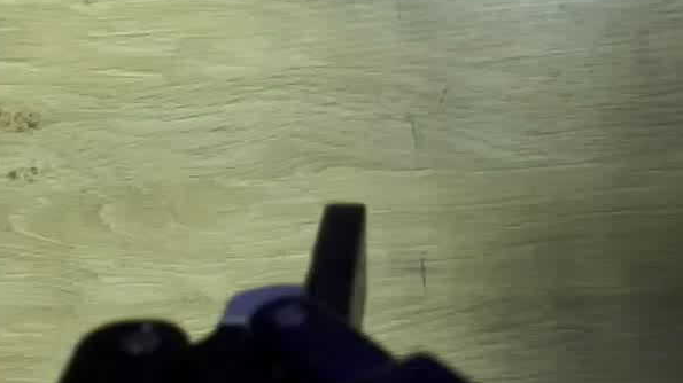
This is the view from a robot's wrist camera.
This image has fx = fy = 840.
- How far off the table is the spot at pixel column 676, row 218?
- It's 0.0 cm up.
